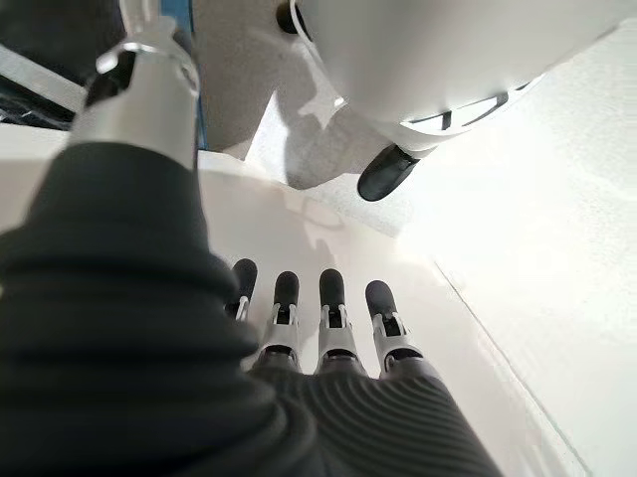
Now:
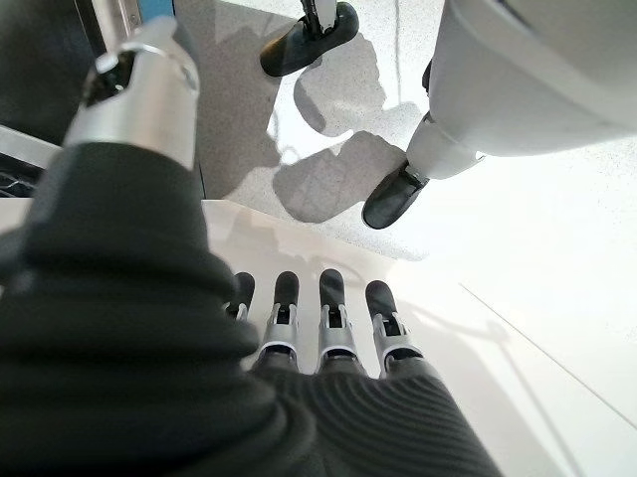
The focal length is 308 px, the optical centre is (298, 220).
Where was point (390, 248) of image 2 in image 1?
[378, 221]
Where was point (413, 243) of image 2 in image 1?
[400, 219]
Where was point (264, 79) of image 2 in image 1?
[278, 35]
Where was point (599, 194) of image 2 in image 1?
[589, 192]
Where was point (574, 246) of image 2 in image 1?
[554, 240]
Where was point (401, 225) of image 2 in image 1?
[392, 198]
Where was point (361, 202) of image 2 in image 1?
[358, 174]
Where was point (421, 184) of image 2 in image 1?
[415, 159]
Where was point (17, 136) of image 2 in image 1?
[33, 68]
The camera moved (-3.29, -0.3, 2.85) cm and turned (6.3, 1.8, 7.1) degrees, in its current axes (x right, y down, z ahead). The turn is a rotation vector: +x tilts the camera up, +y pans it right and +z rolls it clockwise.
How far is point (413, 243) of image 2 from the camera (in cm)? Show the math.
In image 1: (400, 219)
Lens distortion: small
With the camera's turn undone = (400, 219) rotated by (-6.3, -1.8, -7.1) degrees = (391, 241)
Disparity in x = 391 - 413 = -22 px
Pixels from centre = 391 - 298 = 93 px
Depth = (focal length * move right - pixels from centre * move ahead) / disparity = (308 * (-3.29) - 93 * 2.85) / (-22) = (-1013.32 - 265.05) / (-22) = -1278.37 / (-22) = 58.1 cm
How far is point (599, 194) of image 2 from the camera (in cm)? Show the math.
In image 1: (589, 192)
Lens distortion: too large to triangulate
Depth ≈ 53.8 cm
